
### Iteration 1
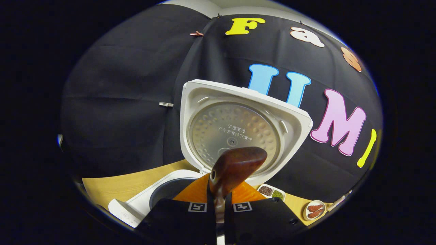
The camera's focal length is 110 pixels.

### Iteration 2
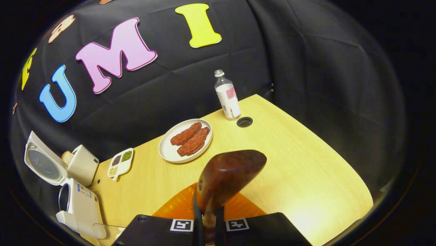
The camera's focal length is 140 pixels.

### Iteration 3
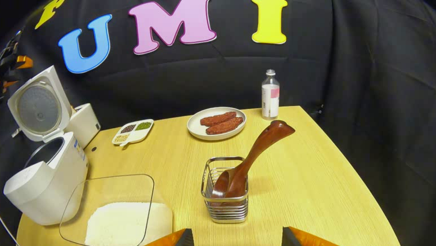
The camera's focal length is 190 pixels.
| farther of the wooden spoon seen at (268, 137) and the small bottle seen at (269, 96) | the small bottle |
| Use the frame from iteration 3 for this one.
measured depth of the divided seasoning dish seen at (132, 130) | 67.7 centimeters |
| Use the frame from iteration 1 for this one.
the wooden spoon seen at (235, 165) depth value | 6.8 centimeters |
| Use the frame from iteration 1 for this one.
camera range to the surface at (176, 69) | 56.8 centimeters |
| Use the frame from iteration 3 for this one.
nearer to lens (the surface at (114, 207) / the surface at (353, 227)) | the surface at (353, 227) |
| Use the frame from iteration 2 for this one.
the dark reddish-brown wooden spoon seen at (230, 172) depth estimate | 6.7 centimeters |
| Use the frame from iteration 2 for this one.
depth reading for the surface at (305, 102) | 66.3 centimeters |
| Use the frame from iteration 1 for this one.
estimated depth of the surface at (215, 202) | 7.5 centimeters |
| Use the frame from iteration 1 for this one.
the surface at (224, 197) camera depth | 8.1 centimeters |
